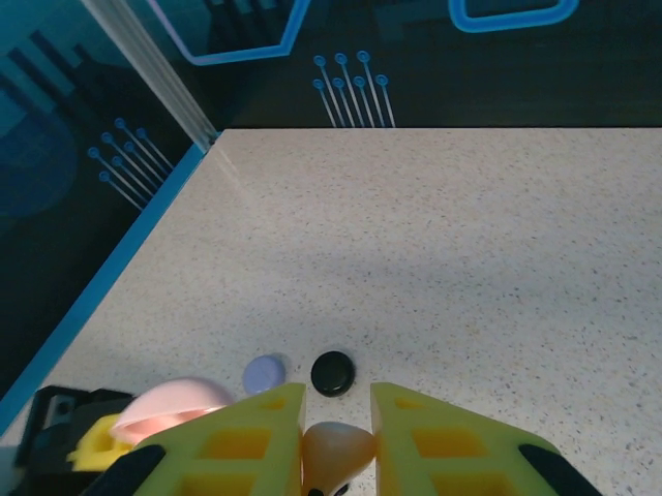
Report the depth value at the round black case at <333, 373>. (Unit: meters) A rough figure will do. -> 0.43m
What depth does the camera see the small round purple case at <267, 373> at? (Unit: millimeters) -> 459mm
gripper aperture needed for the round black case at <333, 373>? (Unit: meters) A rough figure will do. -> 0.05m
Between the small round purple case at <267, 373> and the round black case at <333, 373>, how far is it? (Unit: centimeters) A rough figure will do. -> 8cm
